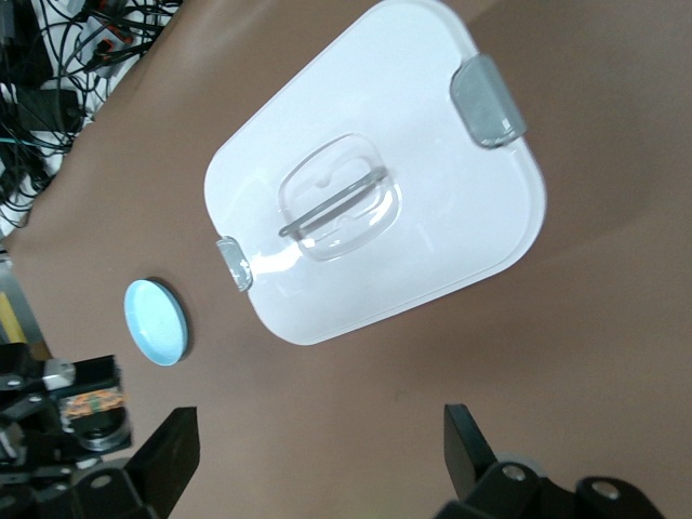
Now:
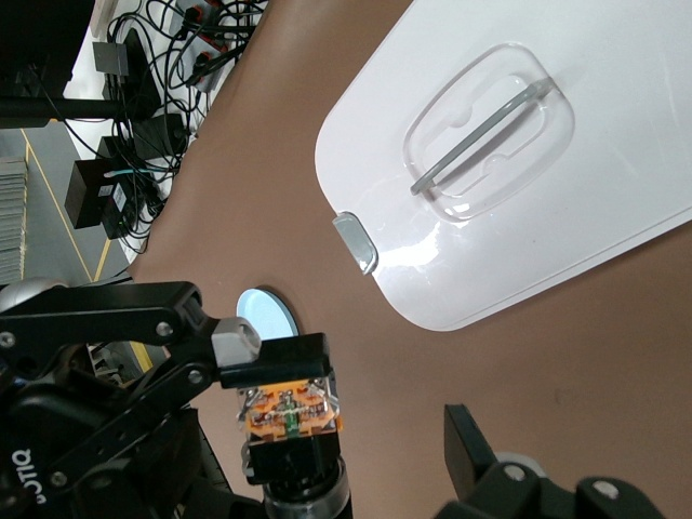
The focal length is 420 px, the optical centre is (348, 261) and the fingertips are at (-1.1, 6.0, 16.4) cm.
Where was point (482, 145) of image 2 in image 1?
[336, 206]
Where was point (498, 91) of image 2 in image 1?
[350, 168]
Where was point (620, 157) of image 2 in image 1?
[424, 235]
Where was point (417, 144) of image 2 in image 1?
[290, 193]
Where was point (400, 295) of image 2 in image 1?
[268, 313]
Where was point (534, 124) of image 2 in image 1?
[373, 198]
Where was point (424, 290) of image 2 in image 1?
[287, 311]
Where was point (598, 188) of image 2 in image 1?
[410, 255]
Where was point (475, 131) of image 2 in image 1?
[331, 198]
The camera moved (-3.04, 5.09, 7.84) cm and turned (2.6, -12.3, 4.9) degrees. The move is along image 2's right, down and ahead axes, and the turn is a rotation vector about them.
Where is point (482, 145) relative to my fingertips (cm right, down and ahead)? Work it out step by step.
Match in image 1: (336, 206)
Lens distortion: small
Without the rotation = (336, 206) rotated by (-2.6, 12.3, -4.9) degrees = (423, 222)
Shift in y = 222 - 145 = 77 px
Pixels from centre = 222 - 261 = -39 px
Depth = (focal length × move down - pixels from centre × move ahead) / shift = (420 × 5.09 - (-39) × 7.84) / 77 = (2137.8 - (-305.76)) / 77 = 2443.56 / 77 = 31.7 cm
Right of the camera = (x - centre x) × depth / focal length = (482 - 348) × 31.7 / 420 = 10.1 cm
Down from the camera = (y - centre y) × depth / focal length = (145 - 261) × 31.7 / 420 = -8.8 cm
Offset = (right, down, depth) - fingertips = (10.1, -8.8, 31.7) - (-1.1, 6.0, 16.4) = (11.2, -14.8, 15.3) cm
Is that point where the fingertips would close? no
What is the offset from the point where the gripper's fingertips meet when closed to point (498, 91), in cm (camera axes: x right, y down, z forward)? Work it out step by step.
Match in image 1: (350, 168)
Lens distortion: small
Without the rotation = (350, 168) rotated by (-2.6, 12.3, -4.9) degrees = (434, 182)
Shift in y = 182 - 91 = 91 px
Pixels from centre = 182 - 261 = -79 px
Depth = (focal length × move down - pixels from centre × move ahead) / shift = (420 × 5.09 - (-79) × 7.84) / 91 = (2137.8 - (-619.36)) / 91 = 2757.16 / 91 = 30.3 cm
Right of the camera ≈ 11.0 cm
Down from the camera ≈ -12.4 cm
Offset = (right, down, depth) - fingertips = (11.0, -12.4, 30.3) - (-1.1, 6.0, 16.4) = (12.1, -18.4, 13.9) cm
Is that point where the fingertips would close? no
